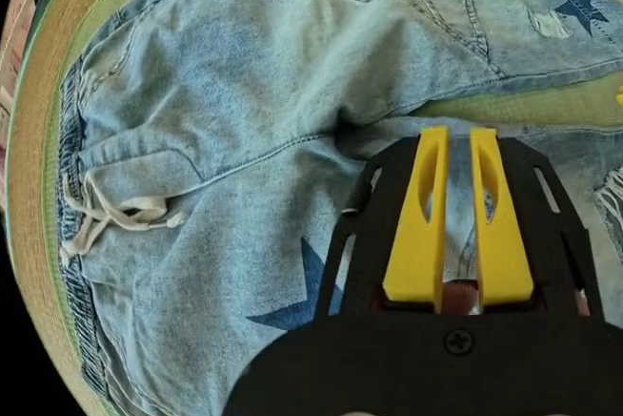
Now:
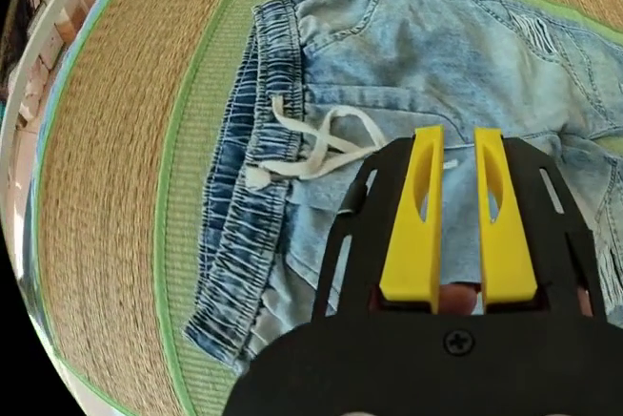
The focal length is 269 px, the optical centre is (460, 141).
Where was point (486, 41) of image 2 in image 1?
[268, 9]
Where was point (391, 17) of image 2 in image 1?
[146, 33]
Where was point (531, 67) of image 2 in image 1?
[334, 21]
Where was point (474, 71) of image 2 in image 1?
[237, 61]
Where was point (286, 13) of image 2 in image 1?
[75, 77]
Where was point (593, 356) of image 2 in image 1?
on the gripper
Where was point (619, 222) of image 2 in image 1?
hidden
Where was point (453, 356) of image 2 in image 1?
on the gripper
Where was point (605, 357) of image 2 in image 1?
on the gripper
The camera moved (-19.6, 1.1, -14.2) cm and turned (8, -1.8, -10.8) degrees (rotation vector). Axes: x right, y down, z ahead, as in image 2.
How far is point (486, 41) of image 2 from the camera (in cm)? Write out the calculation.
Match in image 1: (268, 9)
Lens distortion: too large to triangulate
Depth by eye ≈ 37.7 cm
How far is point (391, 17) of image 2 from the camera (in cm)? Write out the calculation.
Match in image 1: (146, 33)
Lens distortion: too large to triangulate
Depth by eye ≈ 30.1 cm
